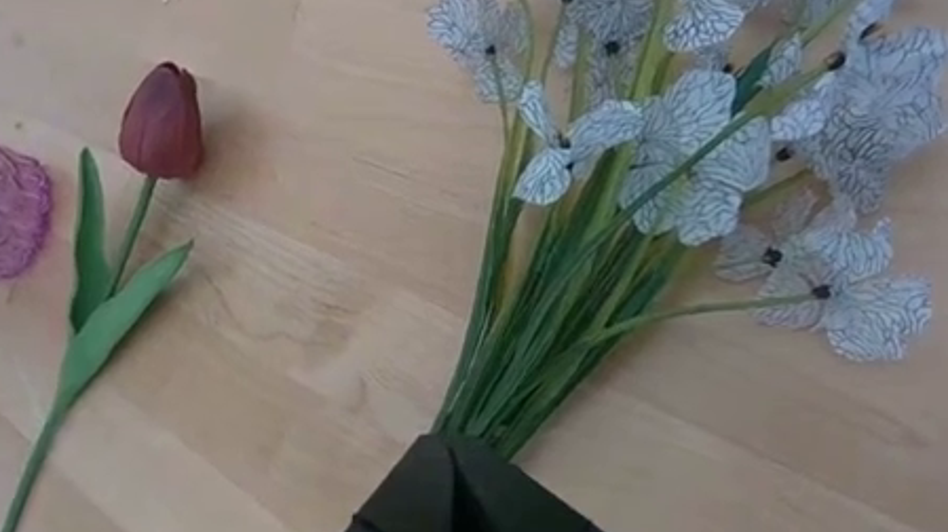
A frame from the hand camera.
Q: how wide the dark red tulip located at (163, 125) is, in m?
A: roughly 0.029 metres
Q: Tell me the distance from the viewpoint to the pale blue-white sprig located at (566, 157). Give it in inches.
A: It's 6.2 inches away.
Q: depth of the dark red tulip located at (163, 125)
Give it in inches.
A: About 10.4 inches from the camera.
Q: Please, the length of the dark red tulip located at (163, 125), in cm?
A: It measures roughly 4.4 centimetres.
